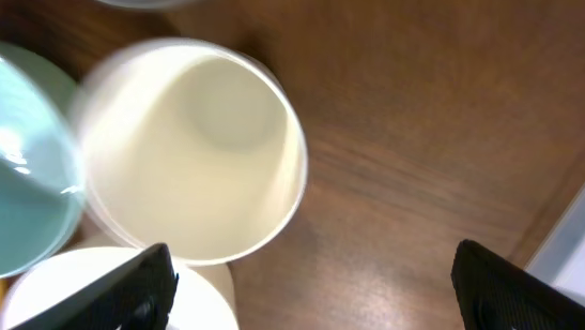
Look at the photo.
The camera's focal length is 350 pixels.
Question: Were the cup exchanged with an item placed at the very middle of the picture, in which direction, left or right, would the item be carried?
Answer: Left.

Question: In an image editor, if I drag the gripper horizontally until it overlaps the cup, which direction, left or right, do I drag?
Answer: Left.

